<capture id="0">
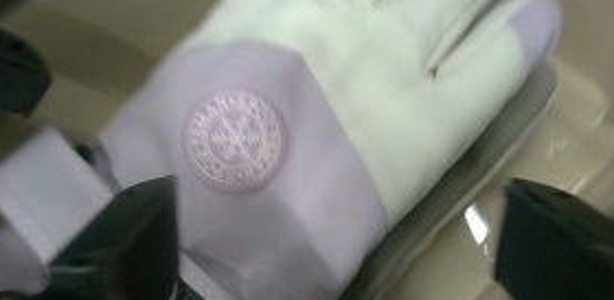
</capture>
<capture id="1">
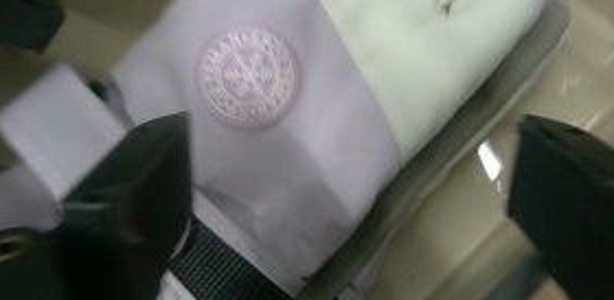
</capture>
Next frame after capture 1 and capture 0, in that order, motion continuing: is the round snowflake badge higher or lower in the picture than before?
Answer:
lower
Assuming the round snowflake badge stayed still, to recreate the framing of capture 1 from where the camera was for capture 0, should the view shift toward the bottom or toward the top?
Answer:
toward the bottom
